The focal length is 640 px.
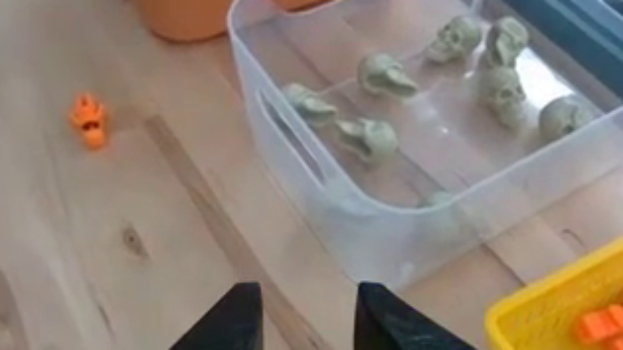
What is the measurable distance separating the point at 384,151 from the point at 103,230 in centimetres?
14.5

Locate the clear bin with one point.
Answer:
(501, 78)

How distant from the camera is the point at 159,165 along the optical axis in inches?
13.29

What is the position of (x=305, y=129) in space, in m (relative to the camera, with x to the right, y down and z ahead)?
(-0.003, -0.017, 0.251)

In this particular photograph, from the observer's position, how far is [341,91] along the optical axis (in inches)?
14.64

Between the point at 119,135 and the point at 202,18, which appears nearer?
the point at 119,135

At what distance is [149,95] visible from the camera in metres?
0.366

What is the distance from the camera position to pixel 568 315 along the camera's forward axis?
0.275m

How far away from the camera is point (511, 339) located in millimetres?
258

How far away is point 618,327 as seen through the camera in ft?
0.906

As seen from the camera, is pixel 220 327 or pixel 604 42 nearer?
pixel 220 327

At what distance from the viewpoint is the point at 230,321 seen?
0.088 metres

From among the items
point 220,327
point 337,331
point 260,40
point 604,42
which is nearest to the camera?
point 220,327

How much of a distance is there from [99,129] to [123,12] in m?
0.105

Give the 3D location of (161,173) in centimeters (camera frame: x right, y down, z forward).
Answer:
(-7.9, -0.1, 33.4)

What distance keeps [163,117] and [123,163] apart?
0.119 ft

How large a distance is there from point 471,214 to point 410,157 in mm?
88

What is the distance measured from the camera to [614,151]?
31.5 centimetres
